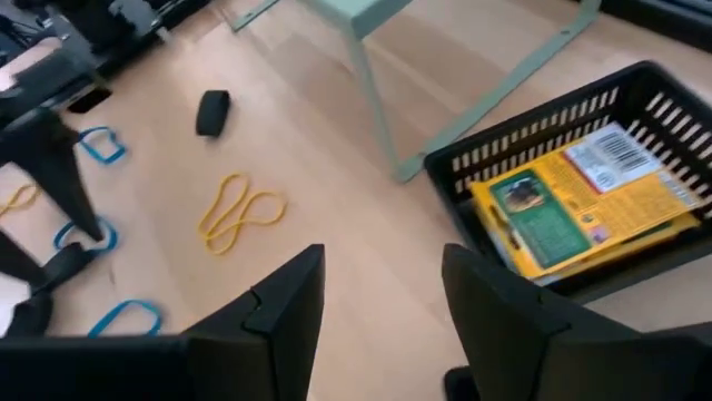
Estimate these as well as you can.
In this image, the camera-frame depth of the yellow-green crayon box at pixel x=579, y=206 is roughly 0.222 m.
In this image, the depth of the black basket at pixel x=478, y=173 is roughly 0.249 m.
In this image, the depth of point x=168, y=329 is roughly 0.281 m.
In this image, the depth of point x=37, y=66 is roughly 0.206 m.
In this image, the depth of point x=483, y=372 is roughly 0.082 m.
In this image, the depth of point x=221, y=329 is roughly 0.058 m.
